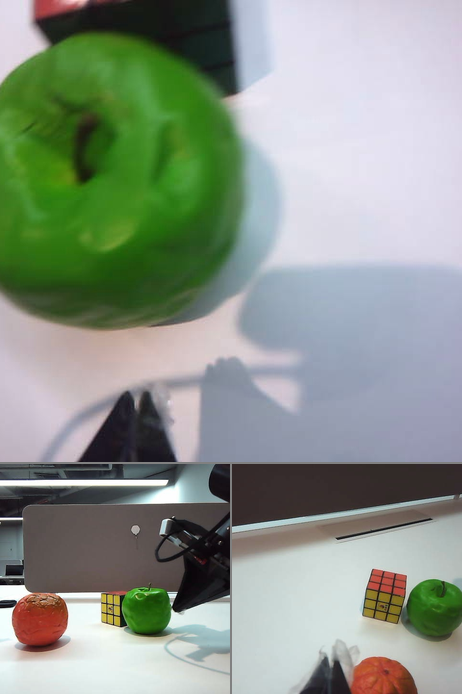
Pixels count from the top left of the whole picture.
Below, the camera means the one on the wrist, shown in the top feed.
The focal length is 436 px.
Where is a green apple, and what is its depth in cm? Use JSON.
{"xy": [98, 177], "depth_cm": 9.9}
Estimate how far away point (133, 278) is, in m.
0.099
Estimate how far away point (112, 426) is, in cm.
8.4
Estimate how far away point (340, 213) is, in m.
0.151
